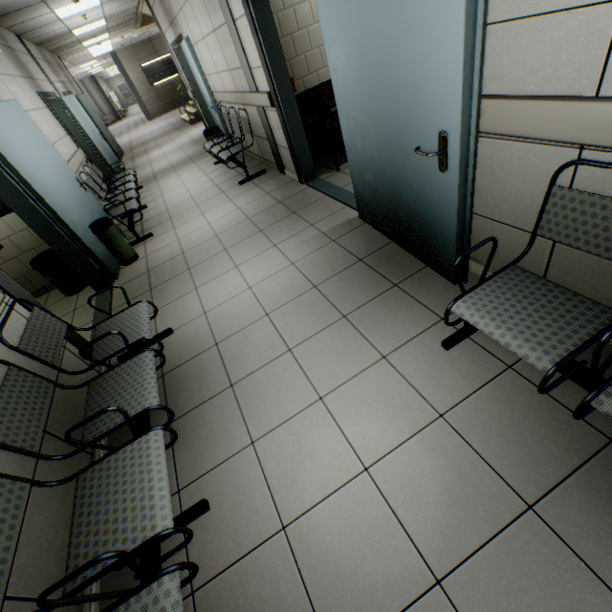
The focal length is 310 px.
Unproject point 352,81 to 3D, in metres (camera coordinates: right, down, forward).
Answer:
(0.34, -1.63, 2.23)

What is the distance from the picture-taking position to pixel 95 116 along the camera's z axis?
10.4 metres

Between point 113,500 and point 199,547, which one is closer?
point 113,500

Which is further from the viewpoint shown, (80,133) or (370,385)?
(80,133)

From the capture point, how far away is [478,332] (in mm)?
1967

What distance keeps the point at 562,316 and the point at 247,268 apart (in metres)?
2.71

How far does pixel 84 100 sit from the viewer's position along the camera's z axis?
10.1 m

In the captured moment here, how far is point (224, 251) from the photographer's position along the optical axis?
12.4 feet

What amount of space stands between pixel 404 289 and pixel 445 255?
0.39 meters

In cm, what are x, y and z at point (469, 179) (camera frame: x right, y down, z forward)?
(93, -72, 173)

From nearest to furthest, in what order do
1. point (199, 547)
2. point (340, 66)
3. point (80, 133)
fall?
point (199, 547) < point (340, 66) < point (80, 133)

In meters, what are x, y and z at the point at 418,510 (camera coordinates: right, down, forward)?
(0.52, 0.94, 1.42)

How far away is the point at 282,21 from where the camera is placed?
4000 millimetres

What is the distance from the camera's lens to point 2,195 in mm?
3100

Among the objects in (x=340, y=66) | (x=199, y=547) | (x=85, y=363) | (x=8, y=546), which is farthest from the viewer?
(x=85, y=363)

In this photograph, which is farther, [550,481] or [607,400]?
[550,481]

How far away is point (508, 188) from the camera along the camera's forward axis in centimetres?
175

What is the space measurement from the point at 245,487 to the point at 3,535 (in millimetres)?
1008

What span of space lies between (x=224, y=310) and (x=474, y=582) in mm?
2489

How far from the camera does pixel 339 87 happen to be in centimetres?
242

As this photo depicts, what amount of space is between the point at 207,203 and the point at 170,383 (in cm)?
368

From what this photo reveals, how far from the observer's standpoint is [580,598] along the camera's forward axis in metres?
1.10

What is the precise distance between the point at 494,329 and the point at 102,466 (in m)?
2.03
